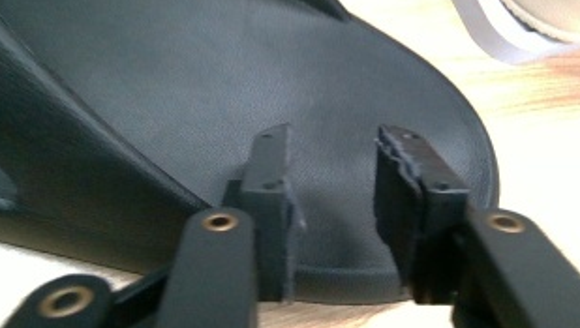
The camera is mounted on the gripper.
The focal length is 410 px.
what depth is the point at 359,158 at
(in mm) 115 millimeters
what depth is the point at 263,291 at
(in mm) 80 millimeters
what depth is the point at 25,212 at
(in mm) 94 millimeters
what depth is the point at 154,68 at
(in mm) 105 millimeters
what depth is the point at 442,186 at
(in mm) 74 millimeters
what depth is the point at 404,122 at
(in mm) 124 millimeters
